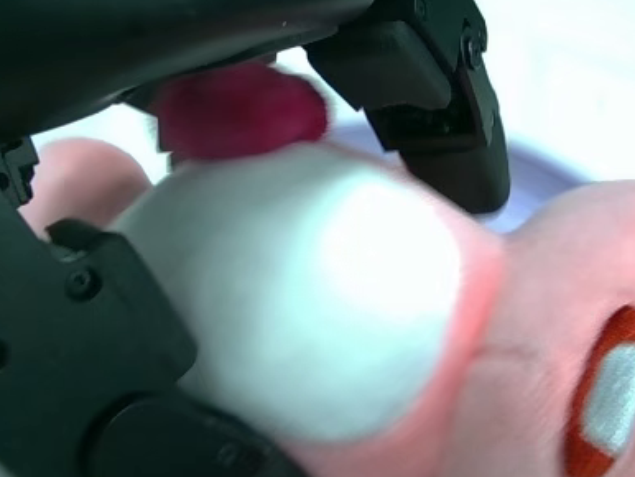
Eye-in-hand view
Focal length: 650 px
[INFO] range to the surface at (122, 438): 8.8cm.
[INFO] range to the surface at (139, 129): 27.3cm.
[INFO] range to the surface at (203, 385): 9.9cm.
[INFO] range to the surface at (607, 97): 33.4cm.
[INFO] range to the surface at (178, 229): 10.6cm.
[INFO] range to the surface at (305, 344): 9.8cm.
